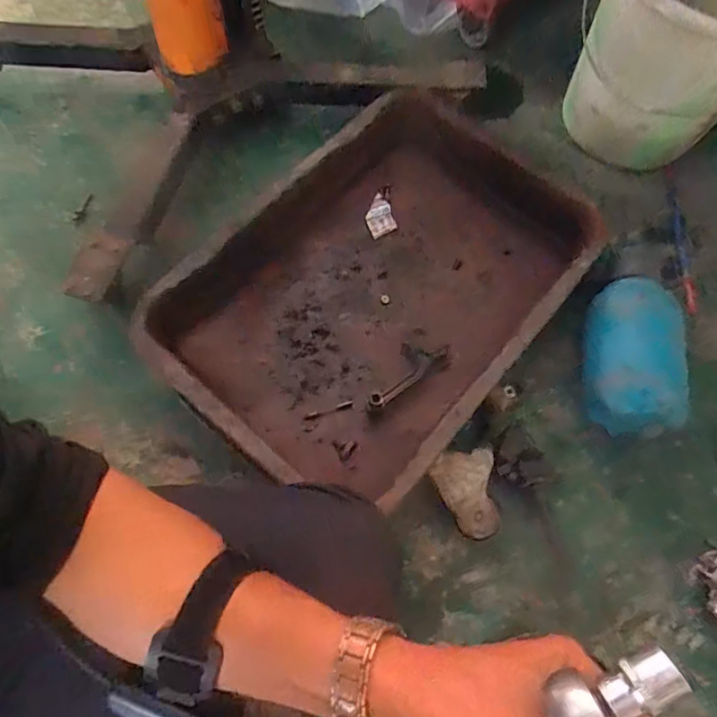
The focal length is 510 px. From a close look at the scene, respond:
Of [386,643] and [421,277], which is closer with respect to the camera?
[386,643]

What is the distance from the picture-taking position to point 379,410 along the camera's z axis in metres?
0.747

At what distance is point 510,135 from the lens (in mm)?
1003

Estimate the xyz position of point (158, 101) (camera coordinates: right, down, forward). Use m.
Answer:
(-0.358, -0.462, 0.920)

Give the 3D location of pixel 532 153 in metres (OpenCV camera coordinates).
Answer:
(0.342, -0.404, 1.005)

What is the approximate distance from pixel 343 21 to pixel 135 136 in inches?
18.49

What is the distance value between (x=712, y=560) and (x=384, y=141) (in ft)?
2.563

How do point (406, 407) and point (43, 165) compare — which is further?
point (43, 165)

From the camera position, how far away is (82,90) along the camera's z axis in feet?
3.037

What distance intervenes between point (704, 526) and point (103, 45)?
3.967 ft

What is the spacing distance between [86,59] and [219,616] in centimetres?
101.5

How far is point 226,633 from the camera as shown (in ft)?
0.839

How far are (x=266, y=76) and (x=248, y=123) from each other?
114mm

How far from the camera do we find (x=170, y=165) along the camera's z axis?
0.862 m

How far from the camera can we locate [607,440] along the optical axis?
2.461 feet

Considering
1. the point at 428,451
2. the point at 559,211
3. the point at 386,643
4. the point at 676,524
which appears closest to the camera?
the point at 386,643

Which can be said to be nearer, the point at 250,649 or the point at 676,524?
the point at 250,649

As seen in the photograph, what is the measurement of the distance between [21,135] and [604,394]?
3.400 feet

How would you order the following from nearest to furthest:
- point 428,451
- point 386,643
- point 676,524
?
point 386,643 < point 428,451 < point 676,524

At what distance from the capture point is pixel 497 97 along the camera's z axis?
0.987 m

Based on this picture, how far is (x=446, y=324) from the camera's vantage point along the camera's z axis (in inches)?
31.95

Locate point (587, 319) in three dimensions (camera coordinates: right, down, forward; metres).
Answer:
(0.344, -0.058, 0.769)

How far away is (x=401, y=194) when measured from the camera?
0.888 metres
